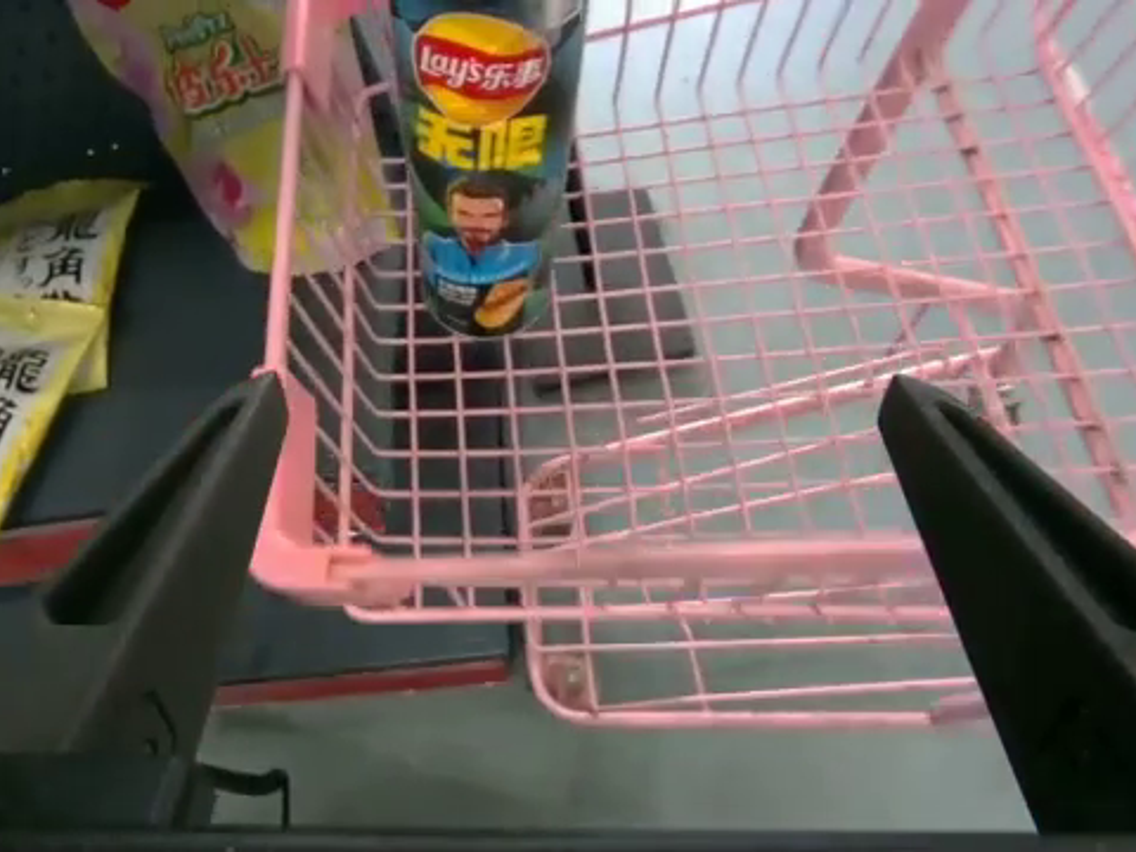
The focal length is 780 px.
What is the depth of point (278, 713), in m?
0.96
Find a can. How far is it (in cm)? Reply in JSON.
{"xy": [488, 50], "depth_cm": 24.6}
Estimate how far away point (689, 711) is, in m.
0.85
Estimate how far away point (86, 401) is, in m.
0.55
